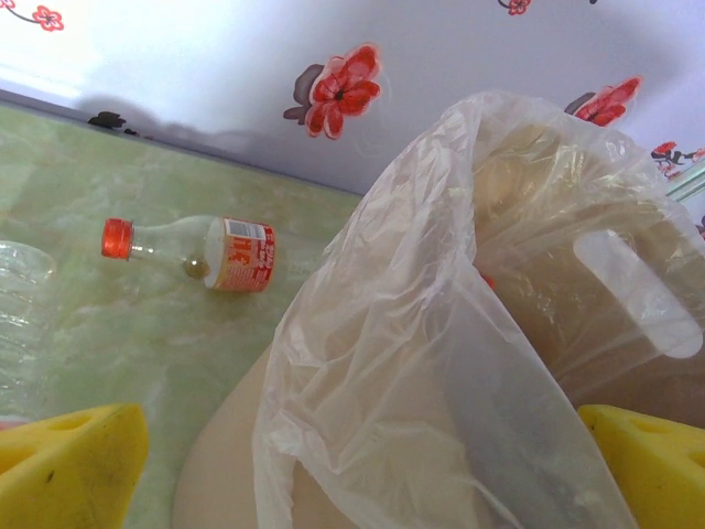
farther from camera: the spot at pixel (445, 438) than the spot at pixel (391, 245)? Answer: No
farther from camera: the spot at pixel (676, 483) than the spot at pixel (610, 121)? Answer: No
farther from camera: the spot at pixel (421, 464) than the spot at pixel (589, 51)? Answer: No
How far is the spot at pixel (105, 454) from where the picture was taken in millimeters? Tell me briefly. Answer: Approximately 82 mm.
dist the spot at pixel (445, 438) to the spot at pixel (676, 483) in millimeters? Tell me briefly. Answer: Just about 37 mm.
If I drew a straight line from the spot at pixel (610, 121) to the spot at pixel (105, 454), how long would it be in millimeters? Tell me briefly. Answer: The distance is about 658 mm.
